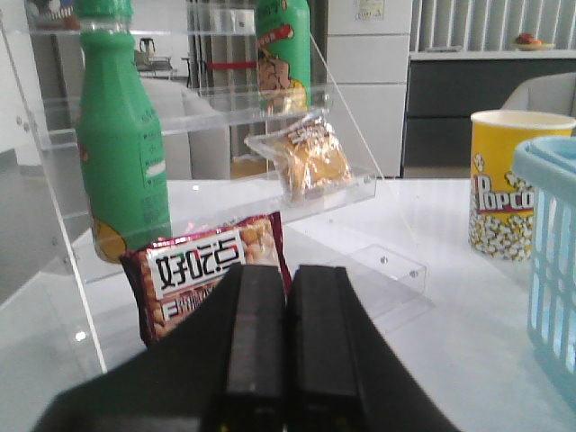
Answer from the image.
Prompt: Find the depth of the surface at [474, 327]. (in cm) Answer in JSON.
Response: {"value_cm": 45.1}

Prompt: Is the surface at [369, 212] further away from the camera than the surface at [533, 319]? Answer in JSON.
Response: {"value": true}

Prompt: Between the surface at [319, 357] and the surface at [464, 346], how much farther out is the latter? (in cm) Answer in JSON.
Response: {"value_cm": 34.5}

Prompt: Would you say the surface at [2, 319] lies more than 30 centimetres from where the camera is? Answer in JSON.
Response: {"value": true}

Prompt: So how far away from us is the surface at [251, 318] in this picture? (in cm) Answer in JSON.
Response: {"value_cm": 9.0}

